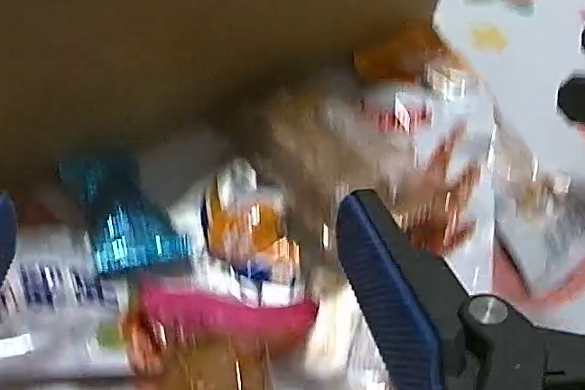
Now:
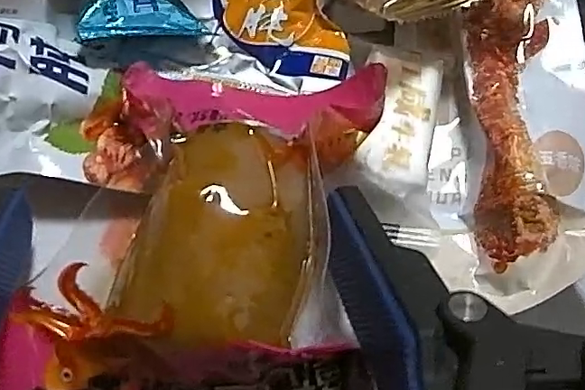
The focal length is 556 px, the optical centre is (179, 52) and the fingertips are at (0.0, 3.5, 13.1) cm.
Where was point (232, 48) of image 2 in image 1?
[214, 264]
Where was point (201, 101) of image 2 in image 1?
[192, 313]
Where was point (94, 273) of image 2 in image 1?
out of view
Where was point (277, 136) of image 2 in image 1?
[243, 344]
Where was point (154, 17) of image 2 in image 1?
[152, 248]
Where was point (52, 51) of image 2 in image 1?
[86, 282]
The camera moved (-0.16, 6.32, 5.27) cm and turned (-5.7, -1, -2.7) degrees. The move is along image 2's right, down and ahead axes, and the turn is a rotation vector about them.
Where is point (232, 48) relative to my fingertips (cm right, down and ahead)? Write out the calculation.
Same point in image 1: (214, 264)
Lens distortion: too large to triangulate
Depth ~ 15.6 cm
Right of the camera = (x - centre x) * depth / focal length = (232 - 179) * 15.6 / 556 = 1.5 cm
Down from the camera = (y - centre y) * depth / focal length = (48 - 52) * 15.6 / 556 = -0.1 cm
From the fingertips = (right, down, depth) - fingertips = (1.5, -0.1, 15.6) - (0.0, 3.5, 13.1) = (1.5, -3.6, 2.5) cm
Would closing now pinch that exact spot? no
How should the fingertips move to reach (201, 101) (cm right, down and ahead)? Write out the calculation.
Same point in image 1: (192, 313)
Lens distortion: too large to triangulate
Depth ~ 13.3 cm
Right of the camera = (x - centre x) * depth / focal length = (201 - 179) * 13.3 / 556 = 0.5 cm
Down from the camera = (y - centre y) * depth / focal length = (101 - 52) * 13.3 / 556 = 1.2 cm
From the fingertips = (right, down, depth) - fingertips = (0.5, 1.2, 13.3) - (0.0, 3.5, 13.1) = (0.5, -2.3, 0.2) cm
Would closing now pinch that exact spot? no
